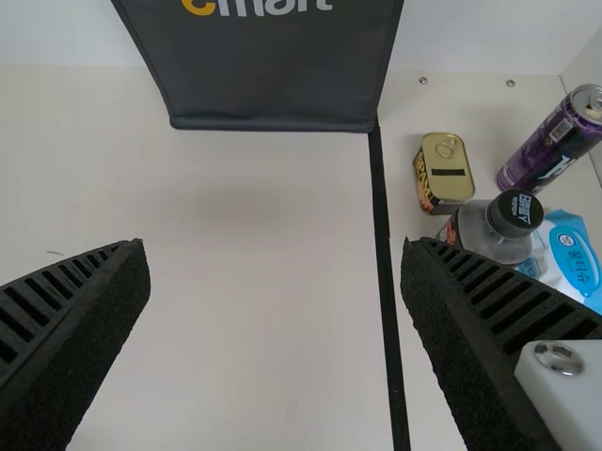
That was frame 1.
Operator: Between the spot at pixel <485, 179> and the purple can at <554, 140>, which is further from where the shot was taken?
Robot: the spot at pixel <485, 179>
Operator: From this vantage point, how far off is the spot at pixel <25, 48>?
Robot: about 57.1 centimeters
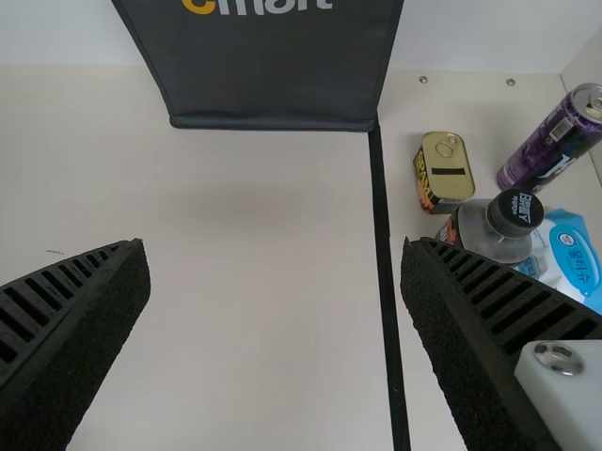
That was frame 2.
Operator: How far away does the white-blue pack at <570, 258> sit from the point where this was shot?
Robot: about 41.1 centimeters
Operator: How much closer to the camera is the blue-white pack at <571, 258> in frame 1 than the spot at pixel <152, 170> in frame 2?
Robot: 10.2 centimeters
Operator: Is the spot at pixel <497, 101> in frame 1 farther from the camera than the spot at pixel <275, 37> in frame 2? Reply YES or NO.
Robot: YES
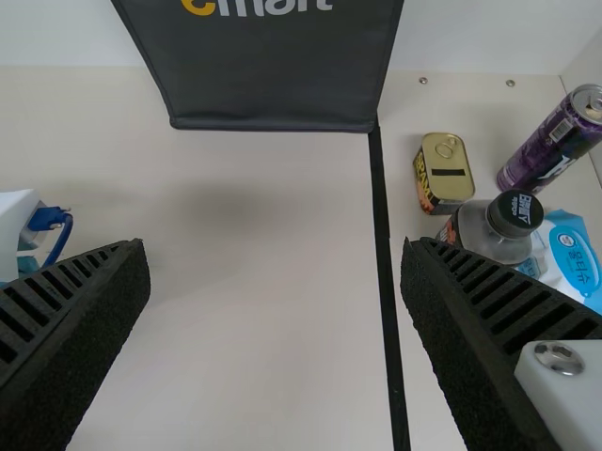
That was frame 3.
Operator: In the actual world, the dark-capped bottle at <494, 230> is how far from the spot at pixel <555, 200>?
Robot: about 27.7 centimeters
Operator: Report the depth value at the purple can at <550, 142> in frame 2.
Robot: about 41.6 centimeters
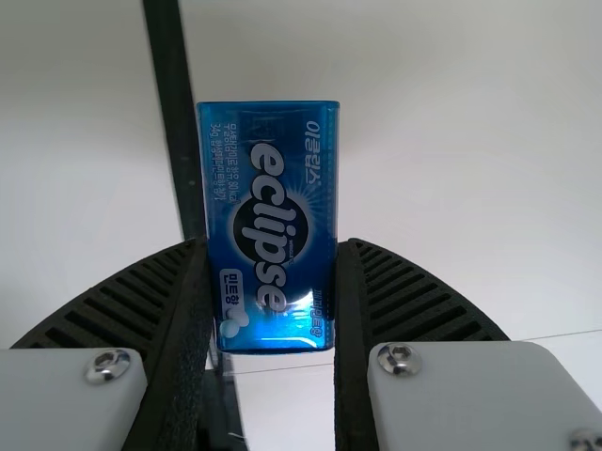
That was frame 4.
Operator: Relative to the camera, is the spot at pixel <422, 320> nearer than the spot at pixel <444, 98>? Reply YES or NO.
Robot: YES
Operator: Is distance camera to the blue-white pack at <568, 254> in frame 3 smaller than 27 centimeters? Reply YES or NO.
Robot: NO
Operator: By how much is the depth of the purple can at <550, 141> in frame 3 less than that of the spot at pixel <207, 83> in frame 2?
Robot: 6.2 centimeters
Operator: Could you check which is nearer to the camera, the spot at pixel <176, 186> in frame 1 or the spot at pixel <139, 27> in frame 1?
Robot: the spot at pixel <139, 27> in frame 1
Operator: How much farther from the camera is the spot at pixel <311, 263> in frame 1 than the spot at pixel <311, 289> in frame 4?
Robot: 35.5 centimeters
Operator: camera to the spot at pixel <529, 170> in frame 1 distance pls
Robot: about 46.3 centimeters
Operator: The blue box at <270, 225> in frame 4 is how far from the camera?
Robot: about 10.2 centimeters
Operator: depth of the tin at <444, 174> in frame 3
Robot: about 46.8 centimeters
